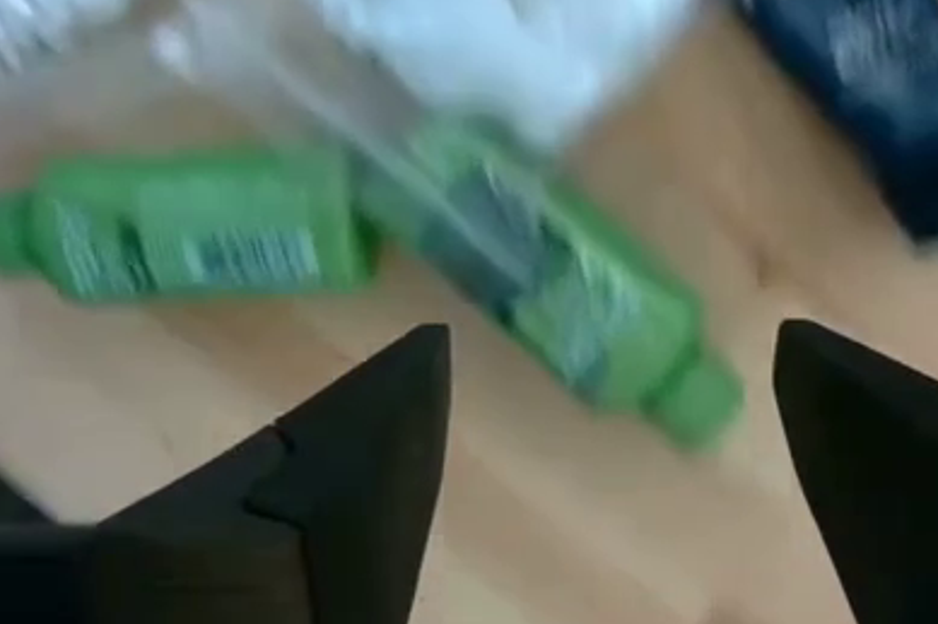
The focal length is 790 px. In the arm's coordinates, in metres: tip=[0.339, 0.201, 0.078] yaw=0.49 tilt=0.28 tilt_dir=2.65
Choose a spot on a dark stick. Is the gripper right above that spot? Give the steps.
Dark stick: pixel (874, 20)
Where the gripper would land: (649, 281)
Offset right in the image ~ 0.047 m
Offset up in the image ~ 0.056 m
Image right, in the arm's axes = (cos(yaw), sin(yaw)) = (cos(0.49), sin(0.49)) = (0.882, 0.471)
Image up, in the arm's axes = (-sin(yaw), cos(yaw)) = (-0.471, 0.882)
Move = offset right * image right + offset up * image up = 0.047 * (0.882, 0.471) + 0.056 * (-0.471, 0.882) = (0.015, 0.072) m
New position = tip + move = (0.339, 0.201) + (0.015, 0.072) = (0.354, 0.273) m
Length of the move = sqrt(0.015**2 + 0.072**2) = 0.074 m
Lined up (within 0.02 m)? 0.074 >= 0.02, so no
